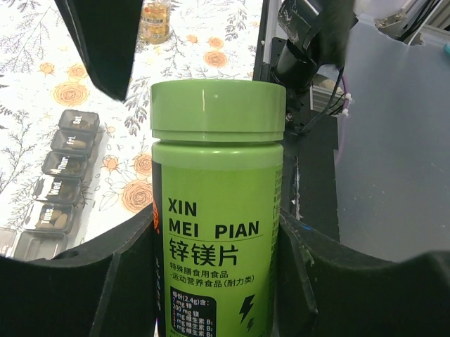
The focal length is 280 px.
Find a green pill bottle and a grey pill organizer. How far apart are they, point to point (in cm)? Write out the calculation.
Green pill bottle: at (218, 154), depth ≈ 8.1 cm
Grey pill organizer: at (50, 217), depth ≈ 25.8 cm
Difference in the image plane ≈ 16.6 cm
Depth difference = 25.8 - 8.1 = 17.7 cm
Distance = √(difference in the image plane² + depth difference²) = √(16.6² + 17.7²) = 24.3 cm
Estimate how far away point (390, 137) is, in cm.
43.6
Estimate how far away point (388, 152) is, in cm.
42.0
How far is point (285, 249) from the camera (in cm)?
9.9
